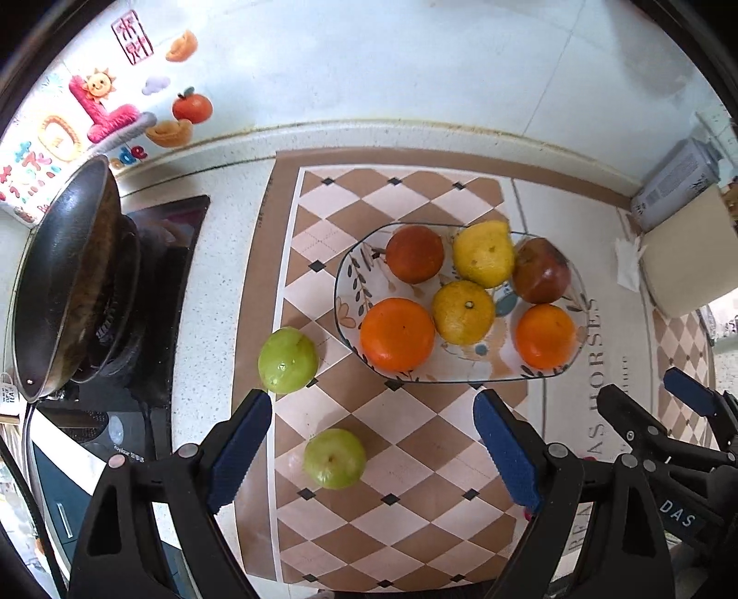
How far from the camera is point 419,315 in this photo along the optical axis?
8.95 inches

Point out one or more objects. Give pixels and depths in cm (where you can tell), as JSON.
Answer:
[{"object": "black pan", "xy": [64, 276]}, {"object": "patterned glass plate", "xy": [355, 281]}, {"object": "pomegranate", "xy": [541, 270], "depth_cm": 22.6}]

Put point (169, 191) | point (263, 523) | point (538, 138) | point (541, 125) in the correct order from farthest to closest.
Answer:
1. point (169, 191)
2. point (538, 138)
3. point (541, 125)
4. point (263, 523)

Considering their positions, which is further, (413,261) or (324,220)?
(324,220)

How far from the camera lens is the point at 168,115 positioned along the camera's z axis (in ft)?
0.780

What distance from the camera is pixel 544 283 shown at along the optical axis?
0.228m

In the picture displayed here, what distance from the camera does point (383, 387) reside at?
0.872 ft

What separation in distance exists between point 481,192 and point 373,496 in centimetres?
37.5

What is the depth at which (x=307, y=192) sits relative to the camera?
32.4cm

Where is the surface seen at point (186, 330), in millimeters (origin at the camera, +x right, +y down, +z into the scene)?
(-218, 21, 283)

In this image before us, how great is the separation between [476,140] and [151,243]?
1.565 feet

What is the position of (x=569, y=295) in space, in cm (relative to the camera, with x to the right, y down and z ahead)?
(22.8, -2.0, 26.8)

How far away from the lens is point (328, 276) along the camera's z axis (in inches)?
11.62

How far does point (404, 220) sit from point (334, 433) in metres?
0.235

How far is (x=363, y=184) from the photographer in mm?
326

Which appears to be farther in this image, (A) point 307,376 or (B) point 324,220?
(B) point 324,220

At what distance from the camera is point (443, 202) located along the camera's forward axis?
1.042ft

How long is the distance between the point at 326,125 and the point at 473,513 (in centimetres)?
48.6
